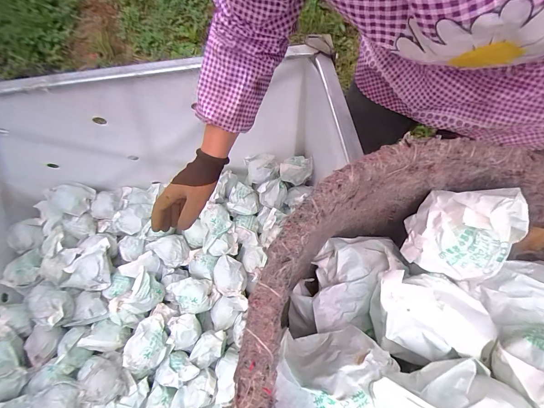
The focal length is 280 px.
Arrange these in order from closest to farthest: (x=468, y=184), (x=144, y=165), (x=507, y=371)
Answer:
(x=507, y=371), (x=468, y=184), (x=144, y=165)

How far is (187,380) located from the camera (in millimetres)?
742

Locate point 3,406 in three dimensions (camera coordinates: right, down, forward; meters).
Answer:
(-0.671, 0.508, 0.707)

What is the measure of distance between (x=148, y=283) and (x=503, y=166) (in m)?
0.817

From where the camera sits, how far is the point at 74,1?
1.603 meters

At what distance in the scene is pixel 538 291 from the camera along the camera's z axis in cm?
25.7

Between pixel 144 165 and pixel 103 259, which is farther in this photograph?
pixel 144 165

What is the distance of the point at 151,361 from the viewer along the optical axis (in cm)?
71.7

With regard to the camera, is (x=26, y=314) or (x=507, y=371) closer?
(x=507, y=371)

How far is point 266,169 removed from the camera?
879 mm

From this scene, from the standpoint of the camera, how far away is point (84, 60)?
1.453m

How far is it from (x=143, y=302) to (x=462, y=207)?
78.6 cm

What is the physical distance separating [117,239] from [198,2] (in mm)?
1504

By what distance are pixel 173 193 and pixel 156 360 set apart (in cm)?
50.3

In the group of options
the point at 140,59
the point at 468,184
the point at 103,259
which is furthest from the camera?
the point at 140,59

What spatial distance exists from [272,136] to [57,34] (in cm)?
134.2

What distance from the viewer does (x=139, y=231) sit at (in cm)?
91.5

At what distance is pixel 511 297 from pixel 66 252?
41.55 inches

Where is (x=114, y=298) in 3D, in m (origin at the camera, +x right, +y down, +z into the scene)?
(-0.456, 0.273, 0.818)

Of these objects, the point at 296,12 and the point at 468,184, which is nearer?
the point at 468,184

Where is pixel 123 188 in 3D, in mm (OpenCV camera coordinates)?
(-510, -53, 971)

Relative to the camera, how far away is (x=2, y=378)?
0.753 metres

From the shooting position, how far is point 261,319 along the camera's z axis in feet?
0.553
